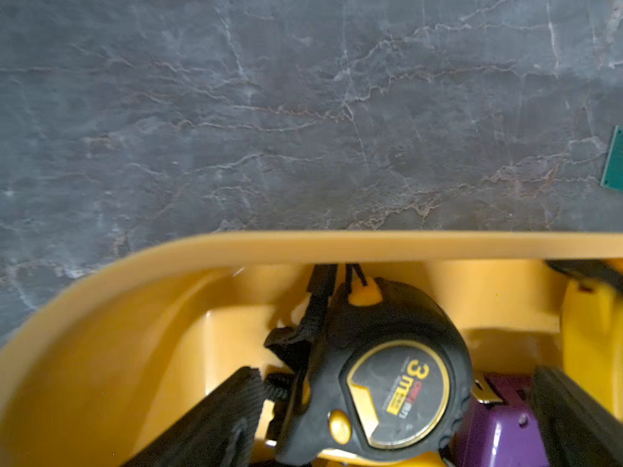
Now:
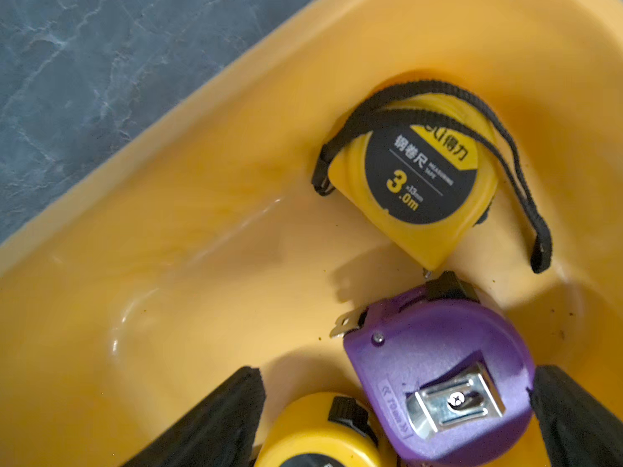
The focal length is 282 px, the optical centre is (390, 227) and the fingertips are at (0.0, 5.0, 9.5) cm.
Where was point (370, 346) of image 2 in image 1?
[514, 424]
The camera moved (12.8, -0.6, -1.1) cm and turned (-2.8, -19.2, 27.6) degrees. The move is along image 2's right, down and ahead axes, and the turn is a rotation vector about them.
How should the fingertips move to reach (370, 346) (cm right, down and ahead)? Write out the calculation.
Match in image 1: (514, 424)
Lens distortion: small
Corrected for the turn = (514, 424) rotated by (2.8, 19.2, -27.6) degrees = (750, 335)
Parallax in x = 750 - 370 = 380 px
Pixels from centre = 750 - 390 = 360 px
Depth = (focal length * move right - pixels from centre * move ahead) / parallax = (282 * 12.8 - 360 * (-1.1)) / 380 = (3609.6 - (-396)) / 380 = 4005.6 / 380 = 10.5 cm
Right of the camera ≈ -0.8 cm
Down from the camera ≈ 4.2 cm
From the fingertips = (right, down, depth) - fingertips = (-0.8, 4.2, 10.5) - (0.0, 5.0, 9.5) = (-0.8, -0.8, 1.0) cm
Between the fingers? maybe
